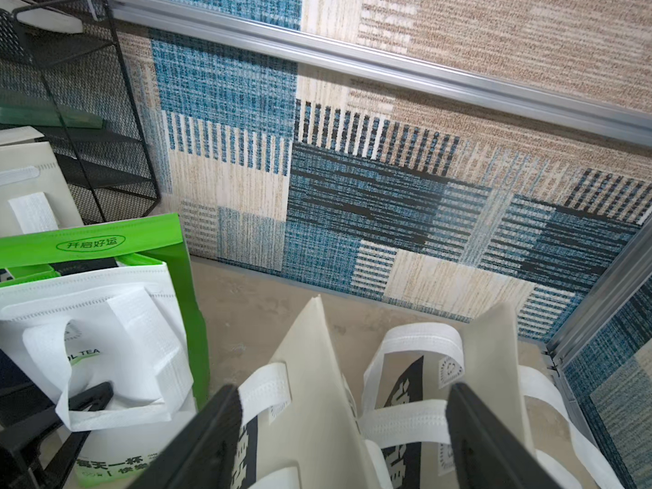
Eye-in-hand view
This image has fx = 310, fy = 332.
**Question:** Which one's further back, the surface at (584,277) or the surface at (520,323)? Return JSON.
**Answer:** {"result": "surface at (520,323)"}

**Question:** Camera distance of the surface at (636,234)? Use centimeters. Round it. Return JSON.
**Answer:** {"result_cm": 45}

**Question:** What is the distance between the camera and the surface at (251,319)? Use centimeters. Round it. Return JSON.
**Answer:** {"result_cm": 54}

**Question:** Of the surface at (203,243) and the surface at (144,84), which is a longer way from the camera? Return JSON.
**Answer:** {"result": "surface at (203,243)"}

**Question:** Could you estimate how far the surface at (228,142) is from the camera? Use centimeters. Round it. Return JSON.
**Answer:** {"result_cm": 51}

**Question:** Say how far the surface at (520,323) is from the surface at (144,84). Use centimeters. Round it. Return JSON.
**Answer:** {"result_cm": 77}

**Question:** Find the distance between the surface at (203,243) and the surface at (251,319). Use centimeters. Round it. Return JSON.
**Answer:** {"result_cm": 20}

